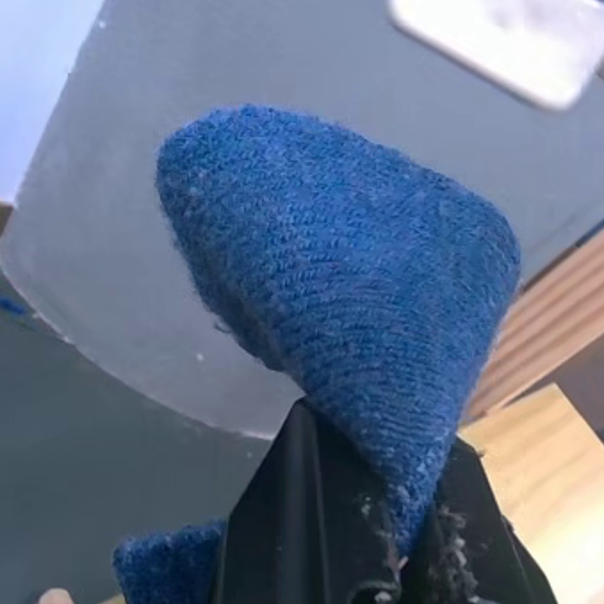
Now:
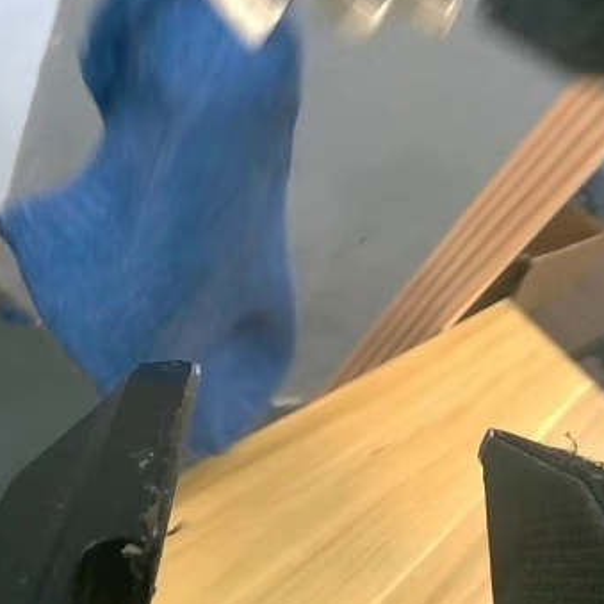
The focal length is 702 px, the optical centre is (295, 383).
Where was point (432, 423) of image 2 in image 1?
hidden
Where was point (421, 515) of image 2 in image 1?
out of view
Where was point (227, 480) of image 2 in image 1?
hidden
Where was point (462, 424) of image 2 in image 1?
hidden
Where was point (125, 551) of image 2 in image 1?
on the gripper
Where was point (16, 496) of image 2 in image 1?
on the gripper
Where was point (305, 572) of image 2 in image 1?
out of view
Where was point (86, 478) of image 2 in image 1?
on the gripper
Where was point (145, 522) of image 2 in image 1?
on the gripper
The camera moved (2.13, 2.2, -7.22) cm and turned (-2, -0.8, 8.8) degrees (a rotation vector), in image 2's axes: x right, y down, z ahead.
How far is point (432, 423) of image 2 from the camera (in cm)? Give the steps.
Match in image 1: hidden, so can't triangulate
Depth ≈ 44.1 cm
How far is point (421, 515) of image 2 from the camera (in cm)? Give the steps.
Match in image 1: out of view, so can't triangulate
Depth ≈ 38.4 cm
